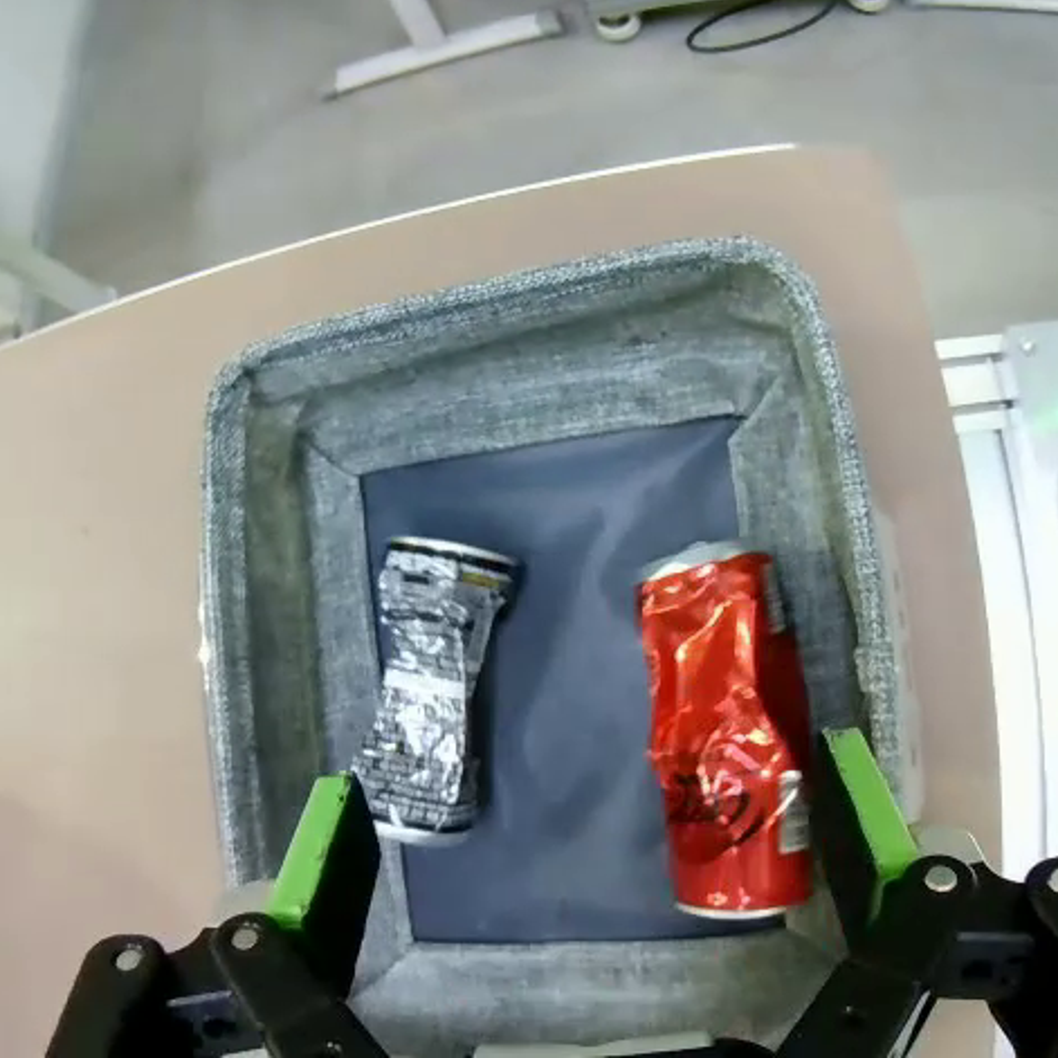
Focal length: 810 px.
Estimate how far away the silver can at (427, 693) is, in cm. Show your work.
True size: about 11.0 cm
Edges: (404, 840), (451, 543)
Size in the image = sqrt((451 - 404)^2 + (840 - 543)^2) = 301 px
Distance from the camera = focal length * true size / size in the image = 810 * 11.0 / 301 = 29.6 cm
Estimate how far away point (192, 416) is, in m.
0.397
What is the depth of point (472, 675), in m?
0.293
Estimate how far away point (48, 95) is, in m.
1.617
